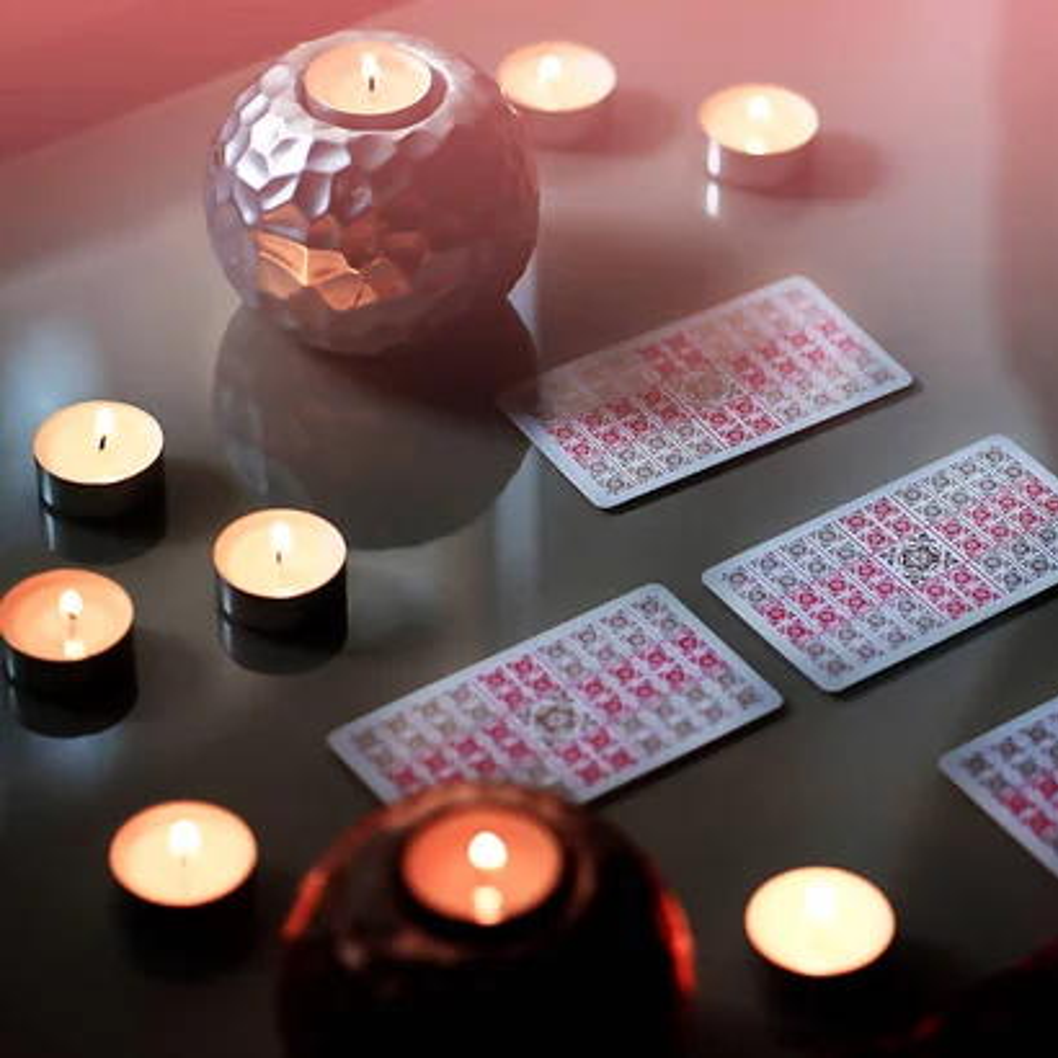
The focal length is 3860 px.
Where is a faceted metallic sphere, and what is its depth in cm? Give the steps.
Position in the image: (370, 205)
Endpoints: (207, 218), (538, 194)
Size in the image = √((538 − 207)² + (218 − 194)²) = 332 px
Actual size ≈ 9.6 cm
Depth = focal length × actual size / size in the image = 3860 × 9.6 / 332 = 111.6 cm
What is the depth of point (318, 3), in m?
1.443
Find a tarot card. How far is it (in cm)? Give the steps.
Position in the image: (566, 705)
Endpoints: (344, 757), (757, 674)
Size in the image = √((757 − 344)² + (757 − 674)²) = 421 px
Actual size ≈ 11.6 cm
Depth = focal length × actual size / size in the image = 3860 × 11.6 / 421 = 106.4 cm
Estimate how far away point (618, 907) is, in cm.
89.9
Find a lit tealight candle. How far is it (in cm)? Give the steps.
Position in the image: (483, 865)
Endpoints: (403, 868), (563, 863)
Size in the image = √((563 − 403)² + (868 − 863)²) = 160 px
Actual size ≈ 3.7 cm
Depth = focal length × actual size / size in the image = 3860 × 3.7 / 160 = 89.3 cm
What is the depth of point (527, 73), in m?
1.270
